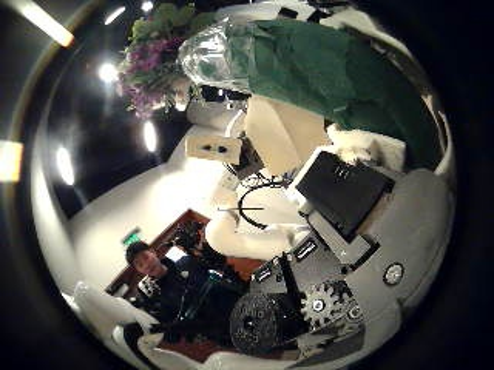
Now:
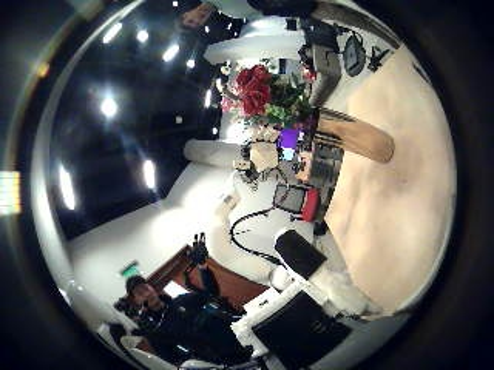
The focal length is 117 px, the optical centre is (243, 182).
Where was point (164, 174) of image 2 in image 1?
[165, 137]
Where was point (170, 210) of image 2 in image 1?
[172, 173]
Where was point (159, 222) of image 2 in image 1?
[161, 186]
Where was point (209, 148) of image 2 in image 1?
[214, 110]
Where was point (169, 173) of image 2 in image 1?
[170, 136]
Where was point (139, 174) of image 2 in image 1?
[139, 138]
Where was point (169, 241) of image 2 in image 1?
[171, 205]
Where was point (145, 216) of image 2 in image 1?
[146, 181]
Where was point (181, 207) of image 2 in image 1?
[183, 170]
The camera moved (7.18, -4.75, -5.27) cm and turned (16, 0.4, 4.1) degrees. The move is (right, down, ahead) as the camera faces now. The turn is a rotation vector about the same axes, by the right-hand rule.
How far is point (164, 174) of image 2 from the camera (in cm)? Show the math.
In image 1: (165, 137)
Lens distortion: too large to triangulate
Depth ≈ 283.2 cm
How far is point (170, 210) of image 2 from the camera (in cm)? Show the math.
In image 1: (172, 173)
Lens distortion: too large to triangulate
Depth ≈ 231.1 cm
